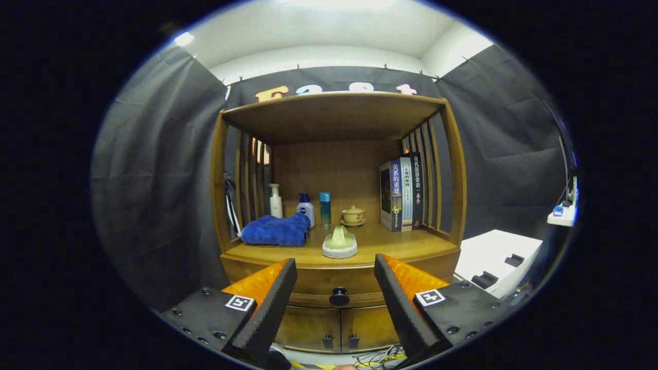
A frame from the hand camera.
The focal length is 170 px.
depth at the scrub brush @ <339, 242> ... 352mm
distance camera to the blue towel @ <275, 229> ... 408mm
larger camera distance the lidded cup @ <353, 215> or the drawer @ <334, 279> ... the lidded cup
